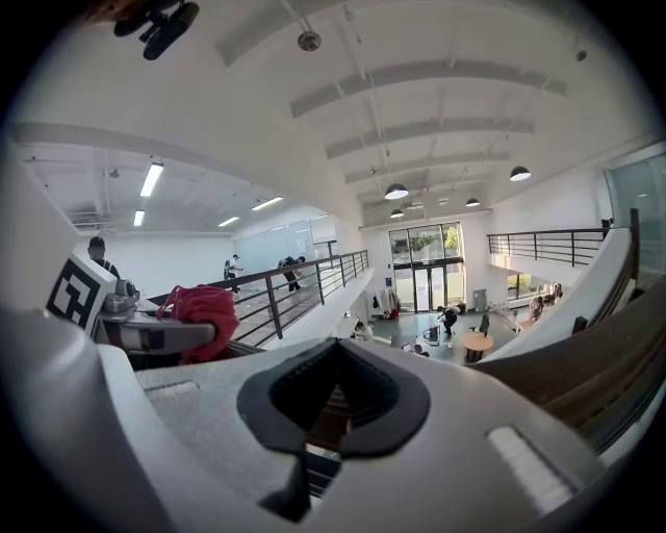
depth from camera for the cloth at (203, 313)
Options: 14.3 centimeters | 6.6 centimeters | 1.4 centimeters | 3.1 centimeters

14.3 centimeters

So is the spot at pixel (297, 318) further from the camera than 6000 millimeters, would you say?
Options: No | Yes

No

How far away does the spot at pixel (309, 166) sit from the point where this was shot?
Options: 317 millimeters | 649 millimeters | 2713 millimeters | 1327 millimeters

2713 millimeters

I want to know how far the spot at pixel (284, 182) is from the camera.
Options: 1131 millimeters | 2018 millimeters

2018 millimeters

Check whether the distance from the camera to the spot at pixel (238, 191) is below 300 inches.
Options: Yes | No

Yes

